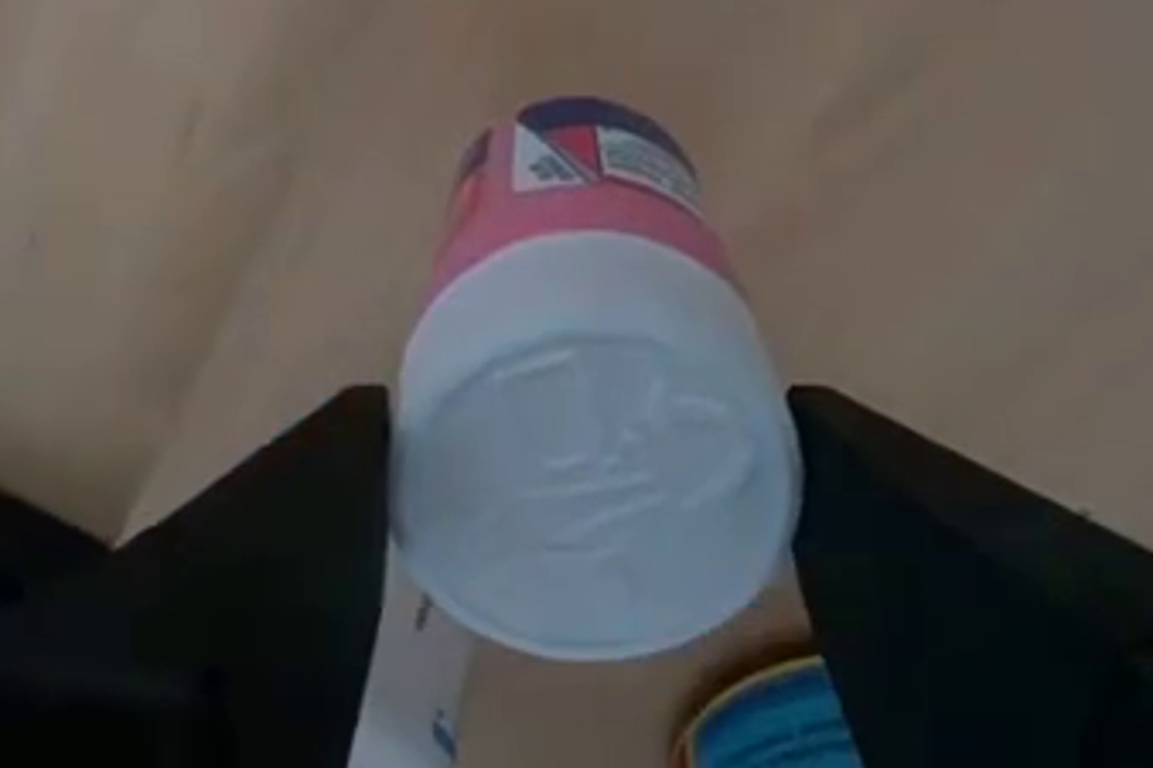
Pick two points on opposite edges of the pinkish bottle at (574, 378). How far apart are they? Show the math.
Physical size ~ 3.3 cm
Endpoints: (397, 378), (776, 378)
Size in pixels = 776 - 397 = 379 px
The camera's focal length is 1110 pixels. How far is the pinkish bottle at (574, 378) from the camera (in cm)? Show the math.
Depth = focal length * physical size / size in pixels = 1110 * 3.3 / 379 = 9.7 cm
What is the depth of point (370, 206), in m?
0.196
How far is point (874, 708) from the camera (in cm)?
8.6
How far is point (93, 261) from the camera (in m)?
0.257
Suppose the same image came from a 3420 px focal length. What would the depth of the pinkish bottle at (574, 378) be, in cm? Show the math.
Depth = focal length * physical size / size in pixels = 3420 * 3.3 / 379 = 29.8 cm
